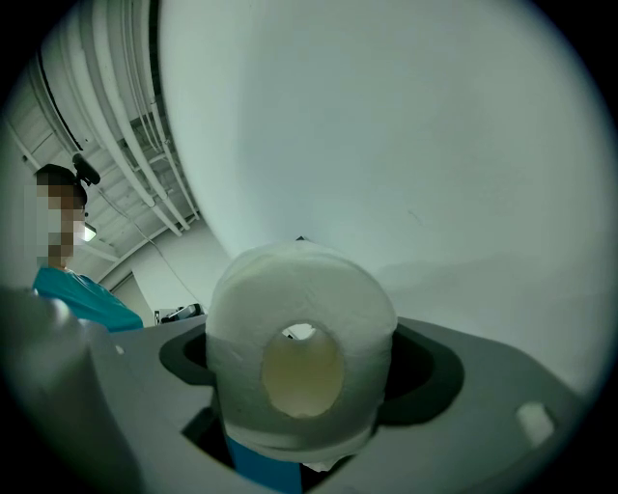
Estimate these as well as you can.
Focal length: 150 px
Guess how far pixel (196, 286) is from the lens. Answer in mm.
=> It's roughly 1888 mm from the lens.
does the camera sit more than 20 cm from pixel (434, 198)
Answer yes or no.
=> No
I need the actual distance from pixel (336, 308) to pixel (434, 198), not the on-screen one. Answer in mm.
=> It's about 90 mm.
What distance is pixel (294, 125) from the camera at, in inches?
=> Pixel (294, 125) sits about 4.5 in away.
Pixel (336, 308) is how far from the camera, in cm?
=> It's roughly 6.8 cm from the lens.
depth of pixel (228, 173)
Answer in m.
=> It's 0.298 m away.
